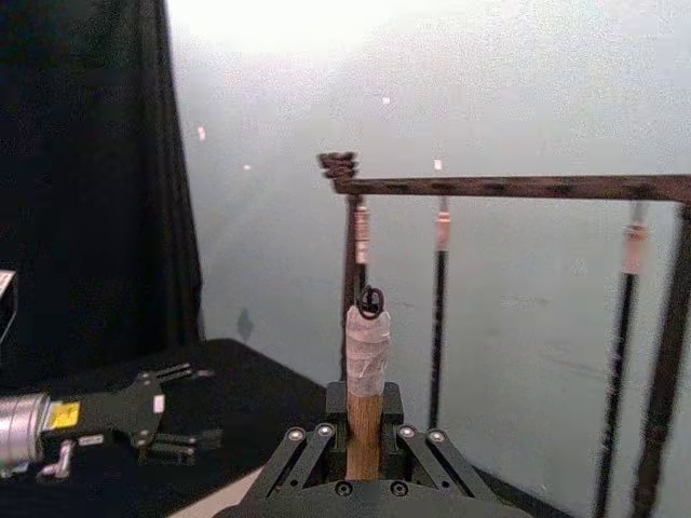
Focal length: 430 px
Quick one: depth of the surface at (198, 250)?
The depth is 1005 millimeters.
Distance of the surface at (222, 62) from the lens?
The depth is 809 millimeters.
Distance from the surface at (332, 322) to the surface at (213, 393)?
About 229 millimeters apart.
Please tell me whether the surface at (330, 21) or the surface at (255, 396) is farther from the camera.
It's the surface at (255, 396).
